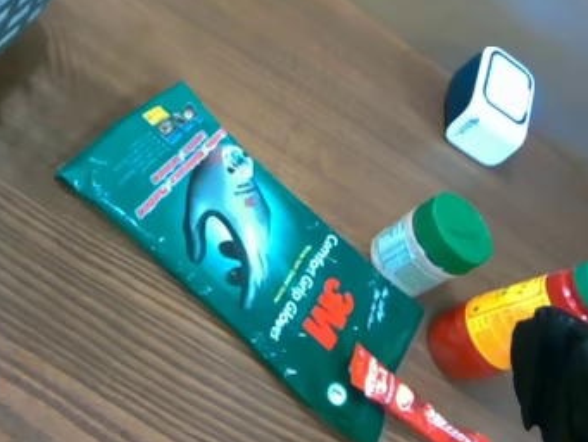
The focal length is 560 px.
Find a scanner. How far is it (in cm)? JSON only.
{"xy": [492, 107], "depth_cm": 66.7}
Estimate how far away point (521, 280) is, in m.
0.606
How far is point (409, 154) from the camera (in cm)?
62.9
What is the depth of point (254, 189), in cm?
45.0
